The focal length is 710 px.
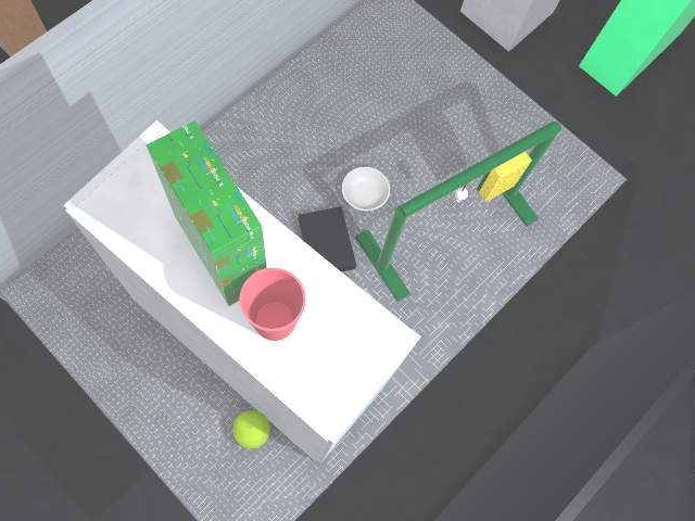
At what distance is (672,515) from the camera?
2091mm

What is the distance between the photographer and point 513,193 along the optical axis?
149.3 centimetres

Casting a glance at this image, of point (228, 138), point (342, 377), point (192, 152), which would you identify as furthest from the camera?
point (228, 138)

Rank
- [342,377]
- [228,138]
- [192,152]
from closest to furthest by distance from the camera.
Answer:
[192,152] → [342,377] → [228,138]

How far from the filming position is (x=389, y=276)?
1.43 metres

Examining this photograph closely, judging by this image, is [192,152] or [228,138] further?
[228,138]

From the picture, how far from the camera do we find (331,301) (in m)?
0.95

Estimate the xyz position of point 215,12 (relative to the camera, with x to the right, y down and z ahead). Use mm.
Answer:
(-240, -451, 1283)

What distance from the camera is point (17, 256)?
1374 mm

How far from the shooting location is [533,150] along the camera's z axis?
4.375ft

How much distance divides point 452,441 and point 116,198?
4.722 feet

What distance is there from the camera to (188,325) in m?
1.00

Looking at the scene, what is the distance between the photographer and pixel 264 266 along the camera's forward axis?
0.88 m

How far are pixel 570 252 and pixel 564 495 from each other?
1267 millimetres

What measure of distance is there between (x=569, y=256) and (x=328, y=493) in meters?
1.08

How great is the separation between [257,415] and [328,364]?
0.40 metres

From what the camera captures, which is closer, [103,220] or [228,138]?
[103,220]

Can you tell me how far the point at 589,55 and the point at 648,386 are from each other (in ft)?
5.09

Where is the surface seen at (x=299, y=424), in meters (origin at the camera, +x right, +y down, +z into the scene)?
(-0.067, 0.229, 0.984)

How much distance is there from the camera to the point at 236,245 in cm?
76.6

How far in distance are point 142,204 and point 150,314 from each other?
437mm

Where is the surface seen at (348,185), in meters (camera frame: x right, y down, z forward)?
(0.001, -0.158, 1.485)
